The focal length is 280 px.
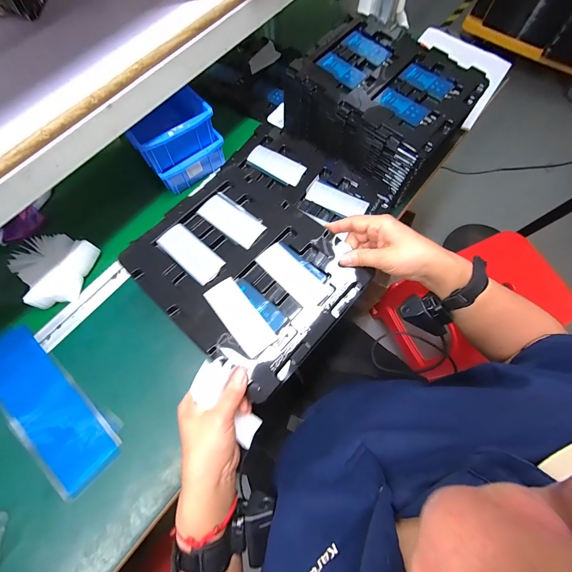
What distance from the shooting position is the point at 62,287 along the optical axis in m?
0.46

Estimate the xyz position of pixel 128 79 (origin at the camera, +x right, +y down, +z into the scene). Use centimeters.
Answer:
(-18.6, -24.4, 33.9)

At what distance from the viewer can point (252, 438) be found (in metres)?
0.31

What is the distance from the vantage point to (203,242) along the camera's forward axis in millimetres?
384

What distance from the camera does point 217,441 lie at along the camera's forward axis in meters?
0.27

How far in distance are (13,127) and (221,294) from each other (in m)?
0.31

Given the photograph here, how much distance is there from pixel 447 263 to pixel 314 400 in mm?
370

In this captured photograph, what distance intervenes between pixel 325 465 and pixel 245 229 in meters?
0.29

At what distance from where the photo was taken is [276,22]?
836 millimetres

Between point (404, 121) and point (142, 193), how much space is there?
1.862 feet

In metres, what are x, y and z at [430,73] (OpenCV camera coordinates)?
(0.244, -0.360, 0.481)

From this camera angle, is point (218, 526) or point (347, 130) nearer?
point (218, 526)

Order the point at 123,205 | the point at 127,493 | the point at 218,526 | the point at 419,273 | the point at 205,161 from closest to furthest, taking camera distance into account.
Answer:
1. the point at 218,526
2. the point at 419,273
3. the point at 127,493
4. the point at 205,161
5. the point at 123,205

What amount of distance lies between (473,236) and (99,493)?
4.661ft

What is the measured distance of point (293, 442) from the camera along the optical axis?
40.2 centimetres

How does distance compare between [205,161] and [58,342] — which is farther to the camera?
[205,161]

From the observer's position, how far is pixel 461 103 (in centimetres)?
45.5

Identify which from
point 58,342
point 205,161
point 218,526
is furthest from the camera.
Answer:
point 205,161

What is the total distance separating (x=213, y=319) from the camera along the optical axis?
34.2 centimetres

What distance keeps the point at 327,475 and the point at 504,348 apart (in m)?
0.28

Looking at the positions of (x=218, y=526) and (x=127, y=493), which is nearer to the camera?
(x=218, y=526)

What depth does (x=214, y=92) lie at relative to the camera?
2.063 feet

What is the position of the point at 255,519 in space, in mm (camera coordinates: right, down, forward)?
(-31, 237, 287)
